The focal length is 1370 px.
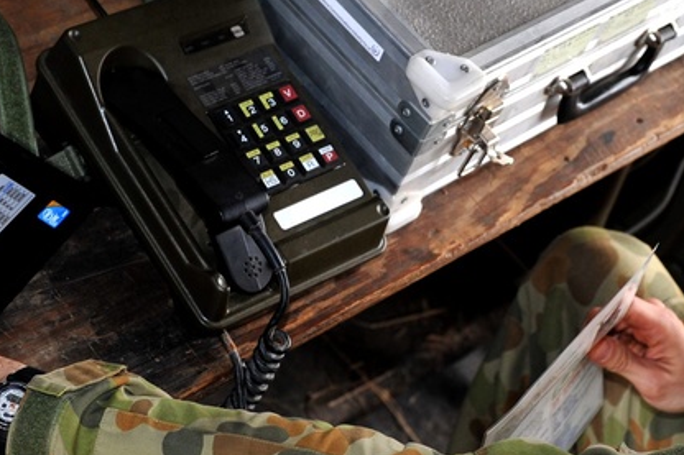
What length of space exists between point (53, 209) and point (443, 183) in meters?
0.42

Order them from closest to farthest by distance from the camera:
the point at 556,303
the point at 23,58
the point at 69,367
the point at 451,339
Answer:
the point at 69,367 < the point at 23,58 < the point at 556,303 < the point at 451,339

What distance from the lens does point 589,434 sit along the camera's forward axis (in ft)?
5.35

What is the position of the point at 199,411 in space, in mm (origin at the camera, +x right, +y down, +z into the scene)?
(-113, 147, 1115)

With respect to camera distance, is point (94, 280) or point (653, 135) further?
point (653, 135)

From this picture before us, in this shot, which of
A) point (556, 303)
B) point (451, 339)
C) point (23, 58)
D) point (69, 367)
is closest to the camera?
point (69, 367)

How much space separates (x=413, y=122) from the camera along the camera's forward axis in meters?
1.32

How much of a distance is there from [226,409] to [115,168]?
28 centimetres

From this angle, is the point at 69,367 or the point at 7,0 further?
the point at 7,0

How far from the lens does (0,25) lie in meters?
1.42

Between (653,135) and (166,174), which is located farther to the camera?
(653,135)

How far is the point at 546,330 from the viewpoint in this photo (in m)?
1.70

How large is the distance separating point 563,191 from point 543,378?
0.81 feet

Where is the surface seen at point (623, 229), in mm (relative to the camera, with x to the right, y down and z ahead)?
(476, 3, 2289)

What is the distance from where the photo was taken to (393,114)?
4.40 ft

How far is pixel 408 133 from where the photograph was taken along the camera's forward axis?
1.33m

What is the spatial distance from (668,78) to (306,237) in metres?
0.59

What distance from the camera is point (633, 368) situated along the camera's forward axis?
1.57 meters

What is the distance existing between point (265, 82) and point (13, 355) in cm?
35

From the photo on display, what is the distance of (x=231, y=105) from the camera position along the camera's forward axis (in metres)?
1.31

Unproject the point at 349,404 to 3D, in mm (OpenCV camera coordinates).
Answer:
(13, 290, 2258)

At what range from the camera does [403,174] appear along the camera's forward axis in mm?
1371

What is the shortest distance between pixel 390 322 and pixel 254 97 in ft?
3.61
